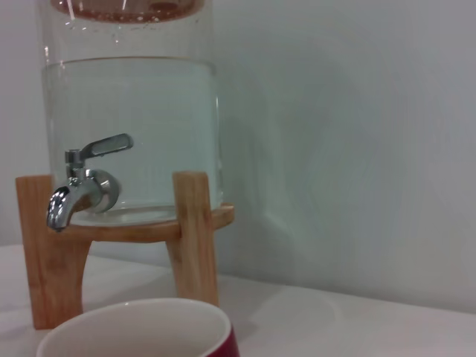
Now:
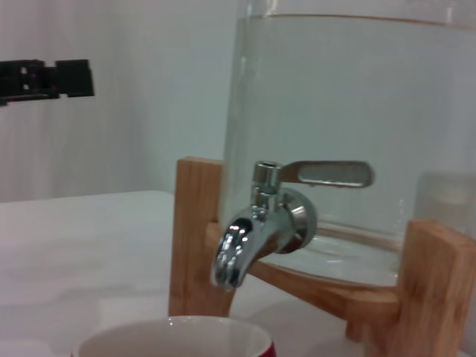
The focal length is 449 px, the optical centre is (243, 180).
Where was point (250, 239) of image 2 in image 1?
[68, 198]
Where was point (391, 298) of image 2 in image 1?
[174, 223]
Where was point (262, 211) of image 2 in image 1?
[75, 180]
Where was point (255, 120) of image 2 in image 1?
[64, 130]
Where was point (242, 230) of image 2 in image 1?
[62, 194]
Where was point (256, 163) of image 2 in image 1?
[66, 151]
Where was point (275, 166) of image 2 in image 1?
[78, 150]
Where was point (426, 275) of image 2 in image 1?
[185, 199]
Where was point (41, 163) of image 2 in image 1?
out of view
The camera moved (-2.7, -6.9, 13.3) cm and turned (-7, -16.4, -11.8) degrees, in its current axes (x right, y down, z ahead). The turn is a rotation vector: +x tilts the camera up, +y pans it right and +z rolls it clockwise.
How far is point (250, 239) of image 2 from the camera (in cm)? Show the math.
In image 1: (68, 198)
Lens distortion: small
Without the rotation = (68, 198) rotated by (7, 16.4, 11.8) degrees = (209, 122)
Parallax in y = 122 − 239 = -117 px
Pixels from centre = 122 − 180 = -58 px
Depth = (focal length × move down − pixels from centre × move ahead) / parallax = (449 × (-6.9) − (-58) × 13.3) / (-117) = (-3098.1 − (-771.4)) / (-117) = -2326.7 / (-117) = 19.9 cm
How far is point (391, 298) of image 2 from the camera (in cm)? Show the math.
In image 1: (174, 223)
Lens distortion: small
Without the rotation = (174, 223) rotated by (7, 16.4, 11.8) degrees = (301, 166)
Parallax in y = 166 − 298 = -132 px
Pixels from centre = 166 − 180 = -14 px
Depth = (focal length × move down − pixels from centre × move ahead) / parallax = (449 × (-6.9) − (-14) × 13.3) / (-132) = (-3098.1 − (-186.2)) / (-132) = -2911.9 / (-132) = 22.1 cm
